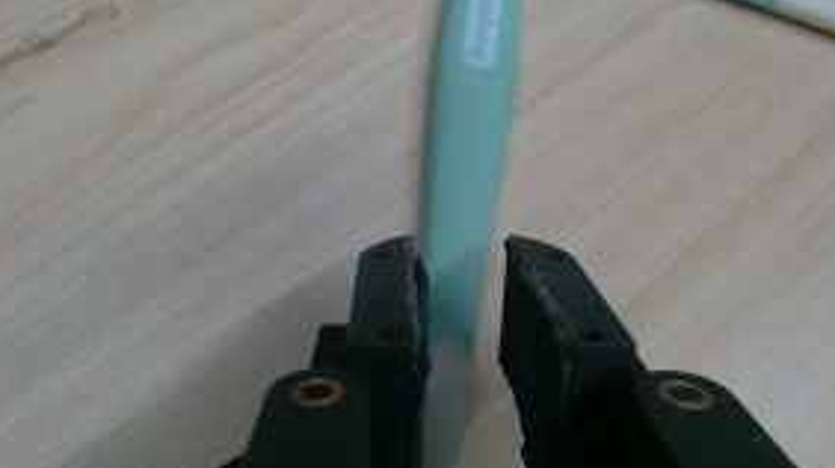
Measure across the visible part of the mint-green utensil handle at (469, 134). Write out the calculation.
True span ~ 1.6 cm
Edges: (430, 131), (504, 138)
Span in the image = sqrt((504 - 430)**2 + (138 - 131)**2) = 74 px
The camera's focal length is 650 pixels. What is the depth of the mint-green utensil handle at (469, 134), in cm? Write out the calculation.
Distance from the camera = focal length * true span / span in the image = 650 * 1.6 / 74 = 14.1 cm
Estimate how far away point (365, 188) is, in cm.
13.1
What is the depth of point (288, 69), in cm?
14.1
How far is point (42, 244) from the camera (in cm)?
12.0
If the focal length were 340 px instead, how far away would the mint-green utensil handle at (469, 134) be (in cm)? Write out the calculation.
Distance from the camera = focal length * true span / span in the image = 340 * 1.6 / 74 = 7.4 cm
